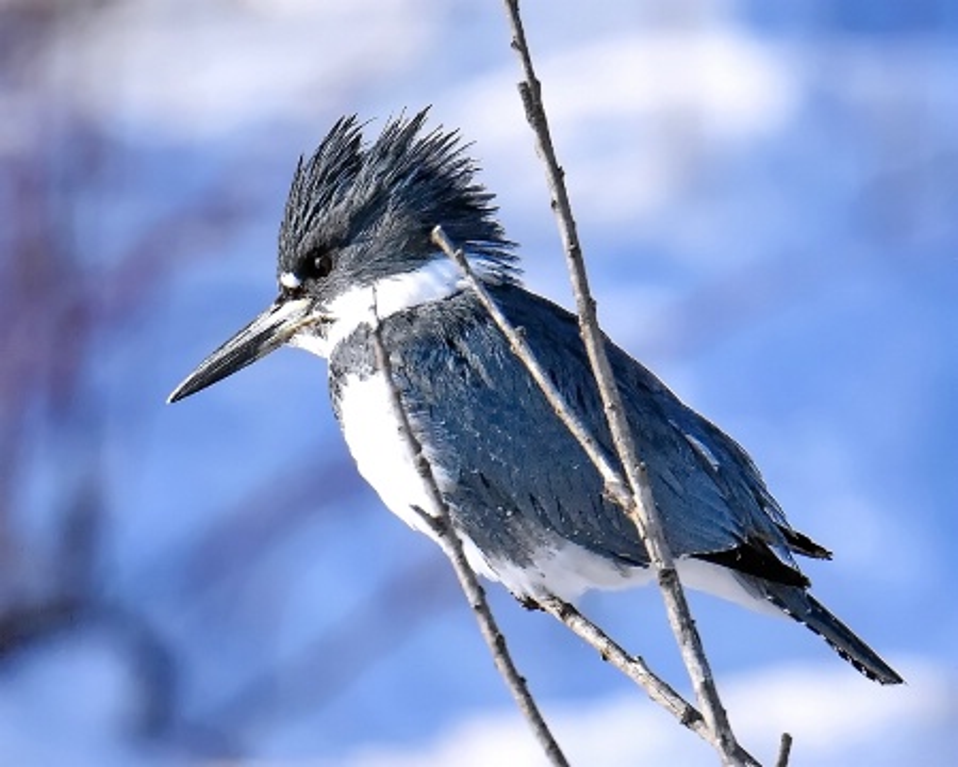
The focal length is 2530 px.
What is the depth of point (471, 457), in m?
0.87
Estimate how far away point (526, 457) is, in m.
0.87
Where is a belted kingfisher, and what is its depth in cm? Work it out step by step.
Position in the image: (497, 399)
Edge pixels: (286, 207), (899, 680)
Size in pixels = sqrt((899 - 286)^2 + (680 - 207)^2) = 774 px
True size: about 27.0 cm
Depth = focal length * true size / size in pixels = 2530 * 27.0 / 774 = 88.3 cm
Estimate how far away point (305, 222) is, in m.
0.94
